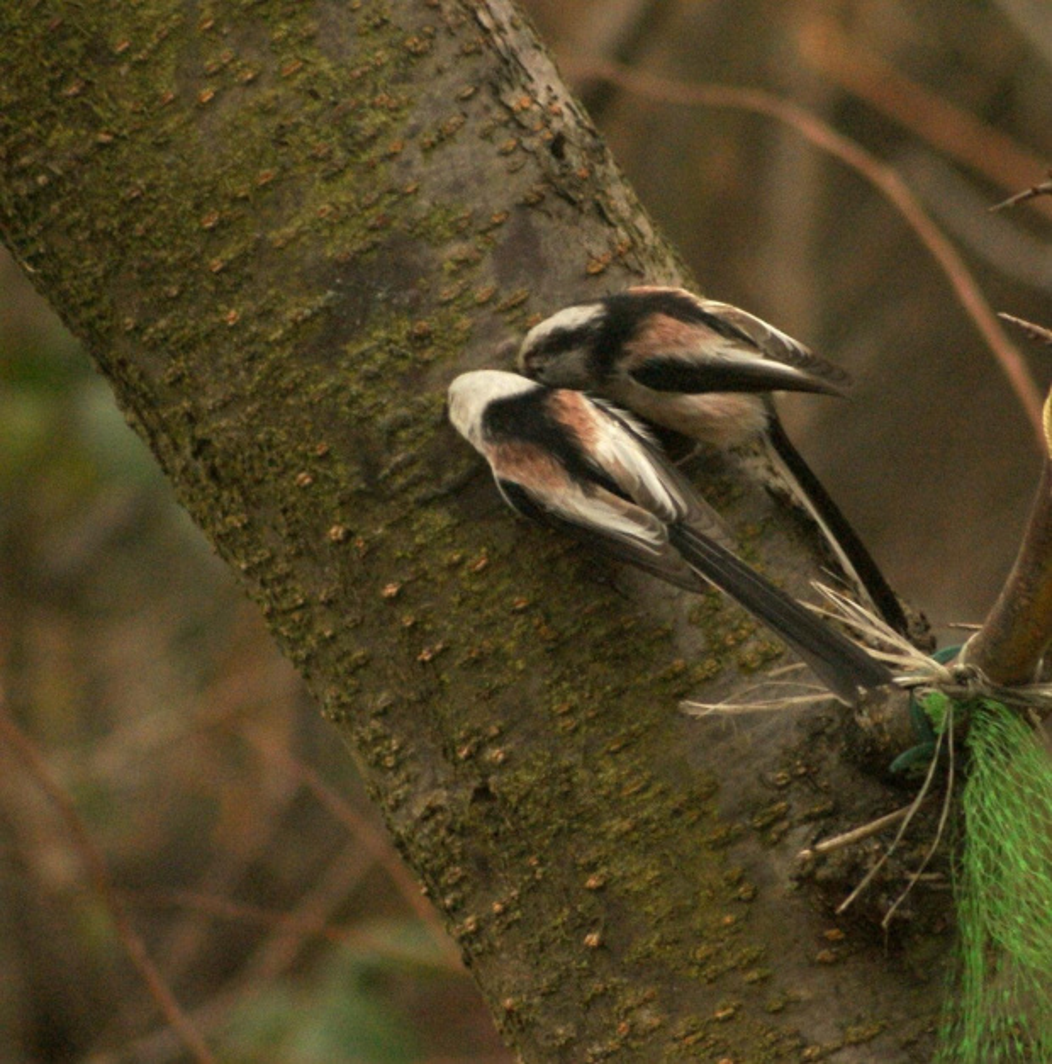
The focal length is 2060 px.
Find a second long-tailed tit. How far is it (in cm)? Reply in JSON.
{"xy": [630, 506], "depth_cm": 53.1}
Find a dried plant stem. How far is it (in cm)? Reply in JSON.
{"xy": [856, 834], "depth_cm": 50.4}
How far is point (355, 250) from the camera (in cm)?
53.8
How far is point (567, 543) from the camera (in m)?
0.532
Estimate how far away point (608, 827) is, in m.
0.521
